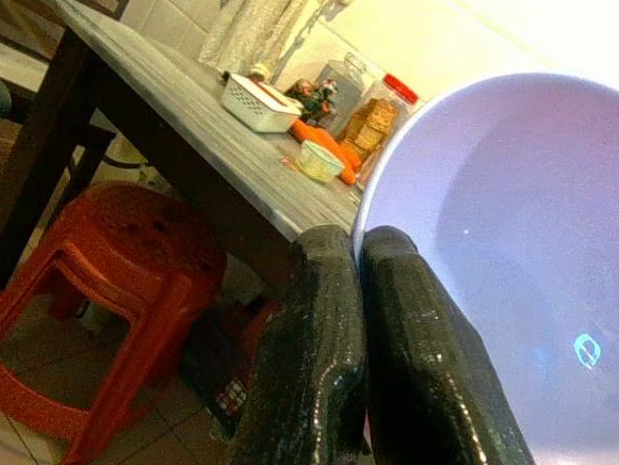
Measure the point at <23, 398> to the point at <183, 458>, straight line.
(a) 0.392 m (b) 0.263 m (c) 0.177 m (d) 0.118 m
a

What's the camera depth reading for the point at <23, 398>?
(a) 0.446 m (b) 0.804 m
b

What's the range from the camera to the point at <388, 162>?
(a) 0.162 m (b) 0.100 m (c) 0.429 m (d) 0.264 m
b

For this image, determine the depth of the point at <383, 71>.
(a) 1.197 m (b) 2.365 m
a

